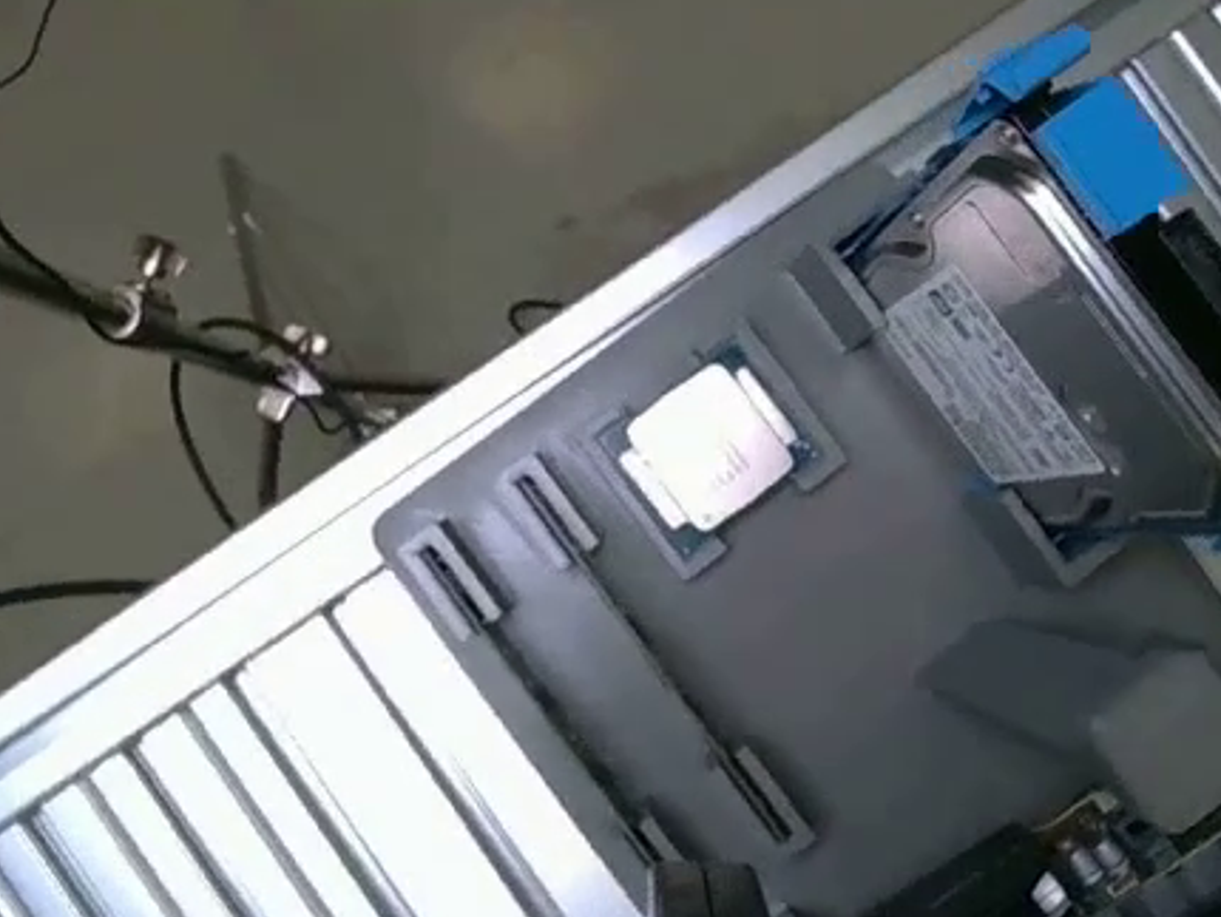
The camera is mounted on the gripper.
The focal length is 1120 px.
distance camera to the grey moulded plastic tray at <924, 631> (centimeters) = 36.0
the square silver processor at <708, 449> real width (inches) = 2.0
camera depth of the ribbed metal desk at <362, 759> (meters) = 0.365
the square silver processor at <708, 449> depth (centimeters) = 34.8
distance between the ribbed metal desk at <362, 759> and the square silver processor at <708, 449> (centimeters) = 15.1
